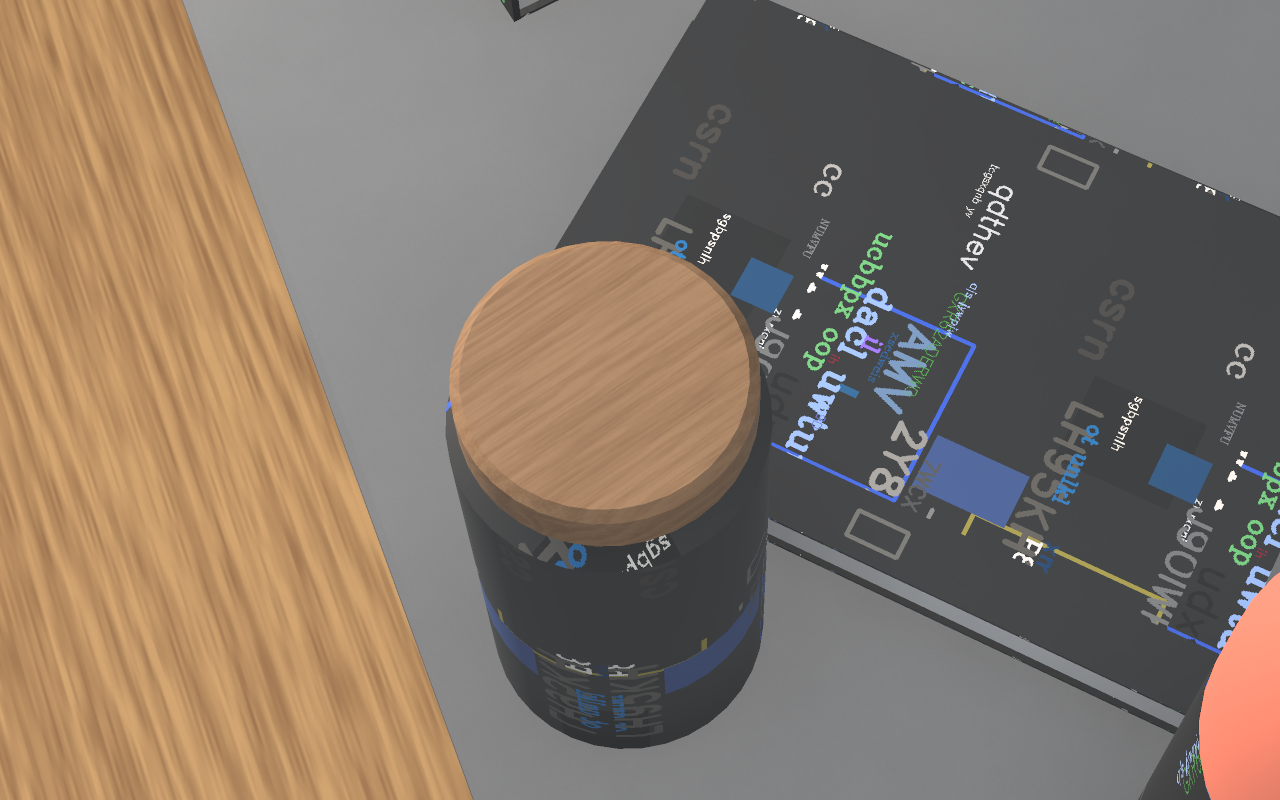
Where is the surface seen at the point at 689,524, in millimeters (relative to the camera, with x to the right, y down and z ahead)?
(9, 23, 468)

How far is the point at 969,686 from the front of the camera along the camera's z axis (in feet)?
1.910

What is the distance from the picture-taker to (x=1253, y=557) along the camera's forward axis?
0.577m

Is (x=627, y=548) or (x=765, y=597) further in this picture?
(x=765, y=597)

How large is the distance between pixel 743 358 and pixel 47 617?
3.981ft

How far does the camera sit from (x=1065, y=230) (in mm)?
612

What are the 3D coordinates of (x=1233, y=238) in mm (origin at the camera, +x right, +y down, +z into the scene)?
(142, -39, 610)

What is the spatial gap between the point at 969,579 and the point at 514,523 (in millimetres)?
146

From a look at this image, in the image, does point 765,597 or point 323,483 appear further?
point 323,483

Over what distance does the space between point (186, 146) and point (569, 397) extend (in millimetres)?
1325

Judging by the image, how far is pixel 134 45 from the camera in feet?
5.825

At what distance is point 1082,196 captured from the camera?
0.616 m

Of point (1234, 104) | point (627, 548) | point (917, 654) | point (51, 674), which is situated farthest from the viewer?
point (51, 674)

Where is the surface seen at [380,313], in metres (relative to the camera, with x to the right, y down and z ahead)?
(-0.064, -0.021, 0.626)

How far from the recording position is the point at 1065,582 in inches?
22.65

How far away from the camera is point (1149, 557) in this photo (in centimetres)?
57.7

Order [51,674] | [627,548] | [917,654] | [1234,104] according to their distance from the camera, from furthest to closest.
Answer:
1. [51,674]
2. [1234,104]
3. [917,654]
4. [627,548]

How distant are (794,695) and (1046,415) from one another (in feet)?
0.289

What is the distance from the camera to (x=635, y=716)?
0.550 m

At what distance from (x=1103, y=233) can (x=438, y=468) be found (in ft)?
0.556

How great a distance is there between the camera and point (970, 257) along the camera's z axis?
0.610 metres
